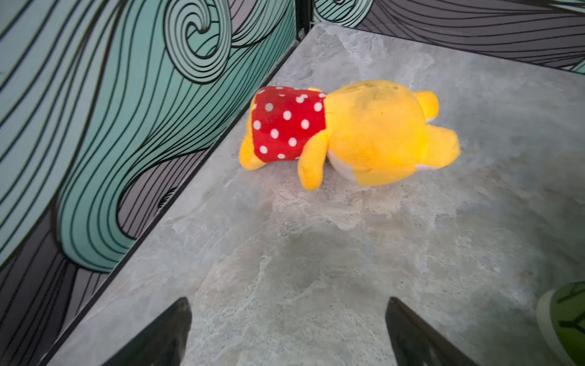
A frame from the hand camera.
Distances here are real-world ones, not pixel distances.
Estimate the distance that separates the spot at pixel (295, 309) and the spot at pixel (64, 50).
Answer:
27.5 cm
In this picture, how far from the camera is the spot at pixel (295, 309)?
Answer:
18.4 cm
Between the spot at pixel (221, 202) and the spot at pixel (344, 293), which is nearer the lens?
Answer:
the spot at pixel (344, 293)
